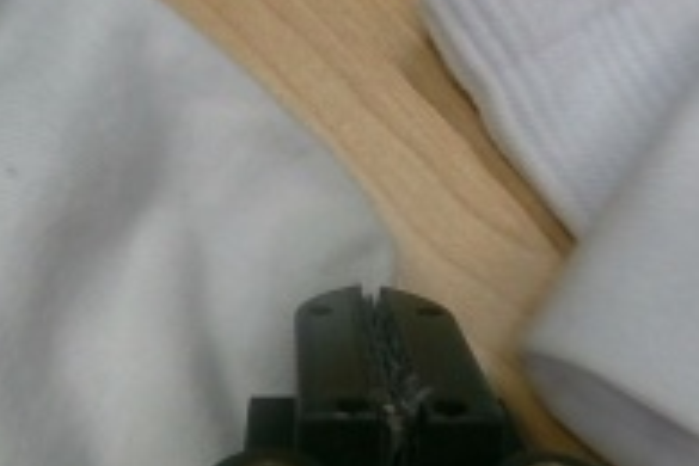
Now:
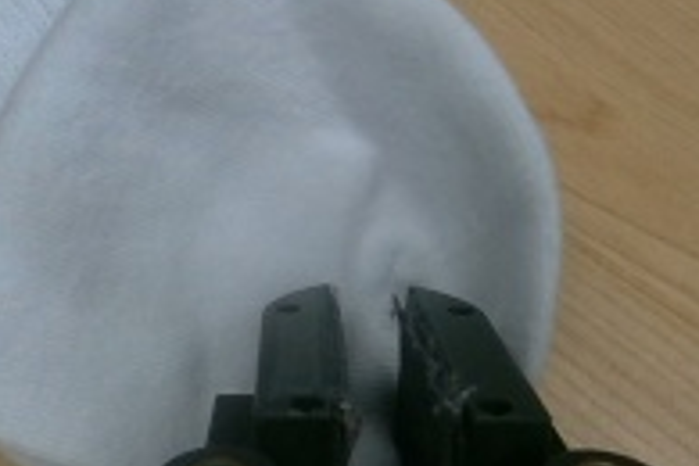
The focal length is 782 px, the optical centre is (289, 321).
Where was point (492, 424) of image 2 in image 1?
on the gripper
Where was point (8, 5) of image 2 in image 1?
[606, 43]
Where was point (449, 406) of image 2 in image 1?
on the gripper
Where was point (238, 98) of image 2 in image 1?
out of view
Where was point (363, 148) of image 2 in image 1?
out of view
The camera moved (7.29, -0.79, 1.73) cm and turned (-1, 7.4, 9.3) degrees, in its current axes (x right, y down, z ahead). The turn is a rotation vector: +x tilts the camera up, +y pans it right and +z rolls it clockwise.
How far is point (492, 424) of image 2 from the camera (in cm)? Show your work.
Match in image 1: it moves with the camera, so can't triangulate
Depth ≈ 7.0 cm
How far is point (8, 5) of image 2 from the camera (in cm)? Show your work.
Match in image 1: (606, 43)
Lens distortion: small
With the camera's turn undone = (606, 43) rotated by (1, -7.4, -9.3) degrees = (448, 0)
Shift in x = 448 - 8 = 440 px
Pixels from centre = 448 - 289 = 159 px
Depth = (focal length · move right - pixels from centre · move ahead) / shift = (782 · 7.29 - 159 · 1.73) / 440 = (5700.78 - 275.07) / 440 = 5425.71 / 440 = 12.3 cm
